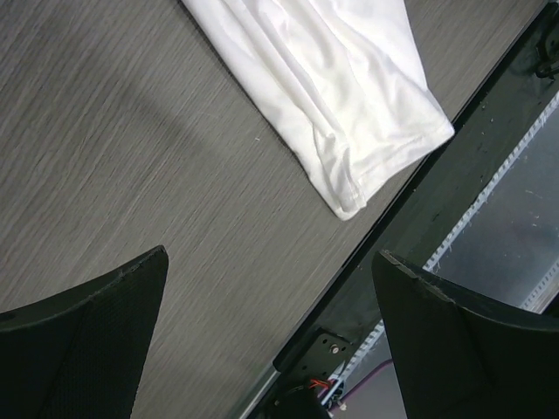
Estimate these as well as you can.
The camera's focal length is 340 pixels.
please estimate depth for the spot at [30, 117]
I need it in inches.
8.0
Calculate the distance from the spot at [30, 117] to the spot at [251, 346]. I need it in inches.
11.2
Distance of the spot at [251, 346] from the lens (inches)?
14.3
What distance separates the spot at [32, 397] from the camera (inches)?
2.6
